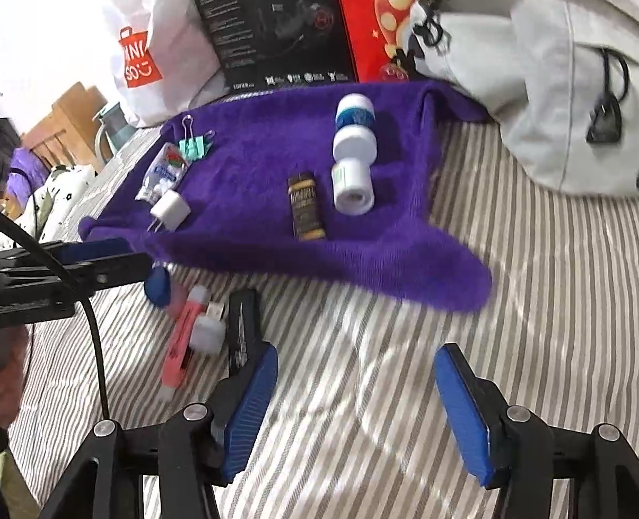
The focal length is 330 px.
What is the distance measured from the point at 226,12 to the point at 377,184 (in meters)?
0.334

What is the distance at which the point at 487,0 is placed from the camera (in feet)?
0.499

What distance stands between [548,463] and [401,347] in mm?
132

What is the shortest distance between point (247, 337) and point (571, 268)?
0.722 feet

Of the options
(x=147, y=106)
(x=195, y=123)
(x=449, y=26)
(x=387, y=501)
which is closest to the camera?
(x=387, y=501)

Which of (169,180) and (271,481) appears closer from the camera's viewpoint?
(271,481)

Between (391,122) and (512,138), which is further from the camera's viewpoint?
(391,122)

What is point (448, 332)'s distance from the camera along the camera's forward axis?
17.5cm

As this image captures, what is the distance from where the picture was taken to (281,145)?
0.323 meters

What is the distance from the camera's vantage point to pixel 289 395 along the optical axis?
7.14 inches

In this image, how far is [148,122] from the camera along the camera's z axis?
48.7cm

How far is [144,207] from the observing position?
337 mm

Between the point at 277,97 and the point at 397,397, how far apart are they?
0.327 metres

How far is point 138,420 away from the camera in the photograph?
19.4 centimetres

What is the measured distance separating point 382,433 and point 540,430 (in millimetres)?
110

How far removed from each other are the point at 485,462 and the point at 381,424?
0.107m

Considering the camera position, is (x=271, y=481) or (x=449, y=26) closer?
(x=271, y=481)

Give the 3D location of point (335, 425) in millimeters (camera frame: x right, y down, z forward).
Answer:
(7, 91, 164)

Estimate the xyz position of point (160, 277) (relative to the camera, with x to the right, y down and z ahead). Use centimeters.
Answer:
(-11.8, 1.3, 22.1)

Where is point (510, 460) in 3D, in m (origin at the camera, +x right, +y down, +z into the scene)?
(0.042, 0.047, 0.055)

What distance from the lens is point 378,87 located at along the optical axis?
0.952 feet

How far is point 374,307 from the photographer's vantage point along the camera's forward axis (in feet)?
0.649

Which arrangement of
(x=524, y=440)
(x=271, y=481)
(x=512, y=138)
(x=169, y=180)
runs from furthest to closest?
(x=169, y=180) > (x=512, y=138) > (x=271, y=481) > (x=524, y=440)
